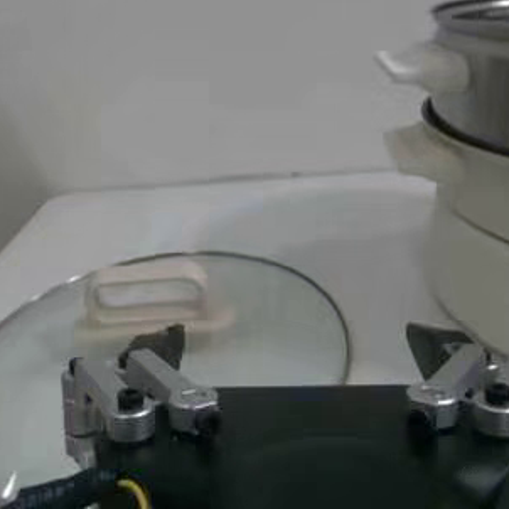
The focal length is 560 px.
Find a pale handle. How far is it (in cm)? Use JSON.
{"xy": [425, 66], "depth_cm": 34.1}
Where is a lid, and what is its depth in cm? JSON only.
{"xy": [275, 344], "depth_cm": 40.7}
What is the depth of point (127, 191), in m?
0.707
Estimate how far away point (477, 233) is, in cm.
35.8
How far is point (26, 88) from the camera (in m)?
0.663
